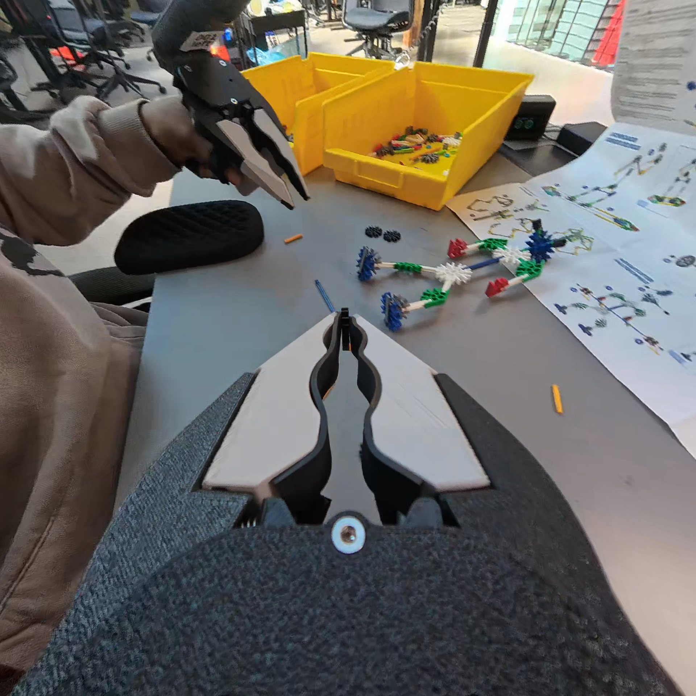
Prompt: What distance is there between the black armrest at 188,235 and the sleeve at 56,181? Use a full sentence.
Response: Measured in 3D, the distance from the black armrest at 188,235 to the sleeve at 56,181 is 13.0 cm.

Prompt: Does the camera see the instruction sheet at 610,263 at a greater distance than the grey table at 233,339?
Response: yes

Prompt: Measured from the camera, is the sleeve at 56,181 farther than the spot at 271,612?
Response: yes

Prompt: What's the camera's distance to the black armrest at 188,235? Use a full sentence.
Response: The black armrest at 188,235 sits 37.0 cm from the camera.

